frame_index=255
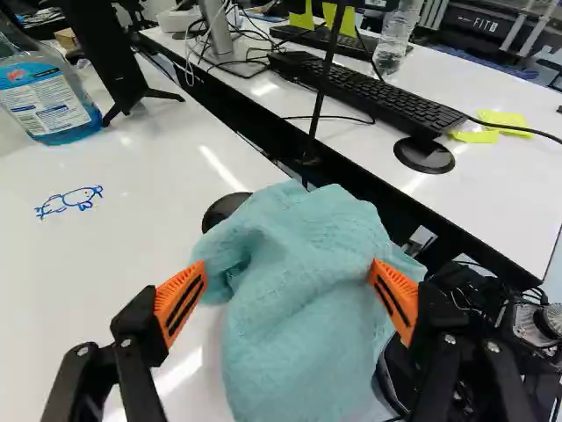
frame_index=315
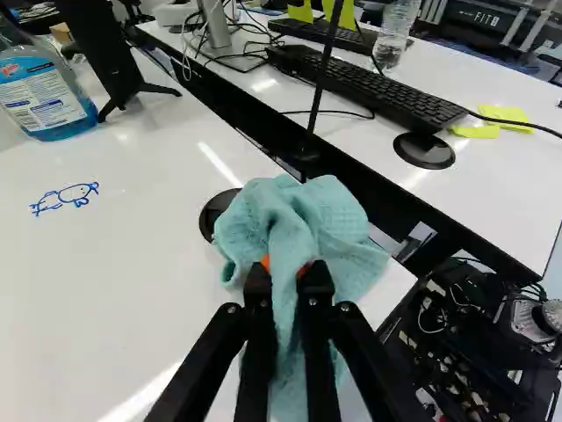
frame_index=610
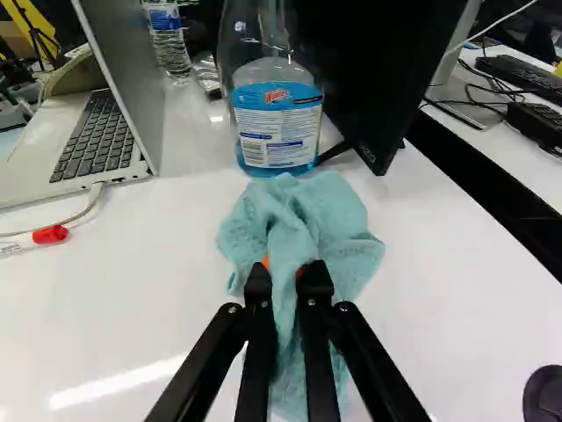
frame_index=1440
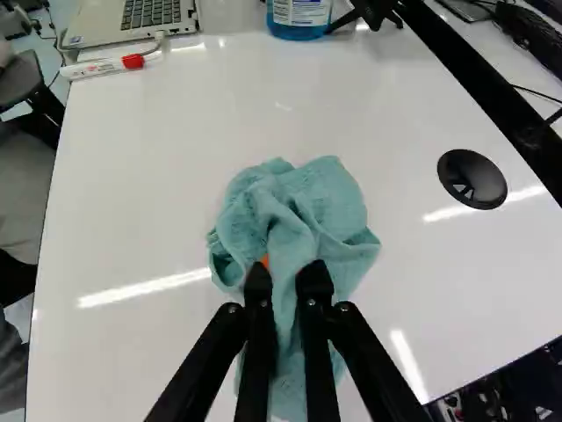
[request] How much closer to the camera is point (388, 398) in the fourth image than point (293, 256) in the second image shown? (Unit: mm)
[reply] 53 mm
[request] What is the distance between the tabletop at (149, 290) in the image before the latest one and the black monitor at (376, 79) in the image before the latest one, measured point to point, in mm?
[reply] 295 mm
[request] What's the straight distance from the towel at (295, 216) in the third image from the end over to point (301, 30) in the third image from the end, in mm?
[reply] 715 mm
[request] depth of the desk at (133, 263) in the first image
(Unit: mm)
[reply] 222 mm
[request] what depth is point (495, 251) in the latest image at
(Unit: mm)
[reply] 225 mm
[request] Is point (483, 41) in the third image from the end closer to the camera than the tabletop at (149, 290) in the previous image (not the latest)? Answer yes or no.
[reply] No
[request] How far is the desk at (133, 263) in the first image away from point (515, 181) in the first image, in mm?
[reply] 507 mm
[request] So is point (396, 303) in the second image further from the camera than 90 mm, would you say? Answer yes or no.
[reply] Yes
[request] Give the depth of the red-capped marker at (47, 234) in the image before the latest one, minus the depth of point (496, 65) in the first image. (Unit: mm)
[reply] -2187 mm
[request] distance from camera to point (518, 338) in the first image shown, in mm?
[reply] 528 mm
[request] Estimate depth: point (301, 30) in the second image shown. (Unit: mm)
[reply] 606 mm
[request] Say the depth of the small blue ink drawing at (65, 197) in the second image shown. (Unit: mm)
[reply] 269 mm
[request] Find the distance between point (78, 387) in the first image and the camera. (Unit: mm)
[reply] 84 mm
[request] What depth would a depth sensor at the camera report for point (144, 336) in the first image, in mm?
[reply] 106 mm
